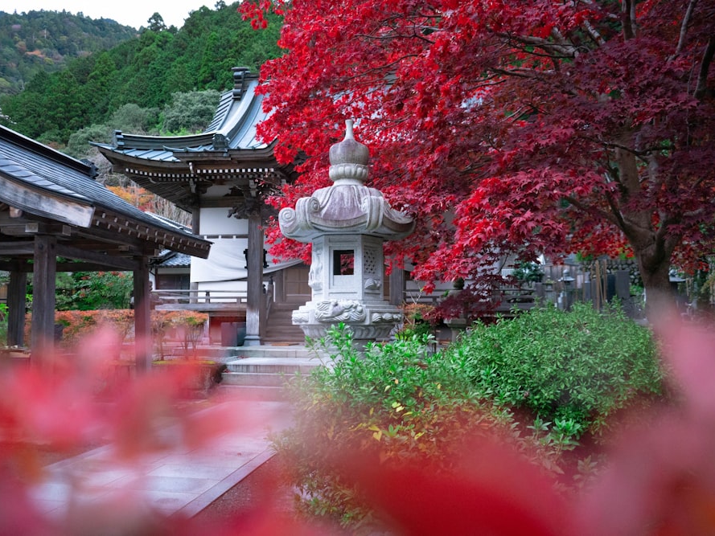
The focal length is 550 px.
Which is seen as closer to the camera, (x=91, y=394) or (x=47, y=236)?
(x=91, y=394)

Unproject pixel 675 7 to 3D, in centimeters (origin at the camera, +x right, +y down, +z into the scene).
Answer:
(325, -266, 566)

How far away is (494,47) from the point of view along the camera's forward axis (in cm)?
547

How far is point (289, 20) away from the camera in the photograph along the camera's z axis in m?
6.41

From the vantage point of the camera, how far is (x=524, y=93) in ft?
20.5

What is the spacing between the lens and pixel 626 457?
2.36 m

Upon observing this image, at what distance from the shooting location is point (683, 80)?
6.27m

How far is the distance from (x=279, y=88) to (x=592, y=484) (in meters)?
5.18

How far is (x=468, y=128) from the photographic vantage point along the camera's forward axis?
19.1 ft

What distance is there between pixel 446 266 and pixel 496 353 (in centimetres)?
114

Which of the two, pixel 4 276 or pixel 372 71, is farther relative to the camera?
pixel 4 276

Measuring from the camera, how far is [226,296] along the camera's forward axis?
13.7 m

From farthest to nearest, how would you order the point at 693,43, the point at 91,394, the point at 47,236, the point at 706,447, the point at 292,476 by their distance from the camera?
the point at 47,236 > the point at 693,43 > the point at 292,476 > the point at 706,447 > the point at 91,394

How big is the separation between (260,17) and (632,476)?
609 centimetres

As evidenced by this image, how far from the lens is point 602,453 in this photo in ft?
12.1

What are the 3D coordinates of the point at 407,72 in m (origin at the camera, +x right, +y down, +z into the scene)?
(0.50, -1.96, 5.48)

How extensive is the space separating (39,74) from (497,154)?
129ft

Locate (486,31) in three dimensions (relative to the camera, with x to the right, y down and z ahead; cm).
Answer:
(118, -217, 504)

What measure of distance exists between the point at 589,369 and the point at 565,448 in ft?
3.59

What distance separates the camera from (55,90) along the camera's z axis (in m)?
34.6

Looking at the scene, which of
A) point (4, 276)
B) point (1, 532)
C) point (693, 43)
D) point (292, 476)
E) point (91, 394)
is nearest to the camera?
point (1, 532)

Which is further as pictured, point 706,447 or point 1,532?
point 706,447

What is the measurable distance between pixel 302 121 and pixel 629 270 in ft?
40.5
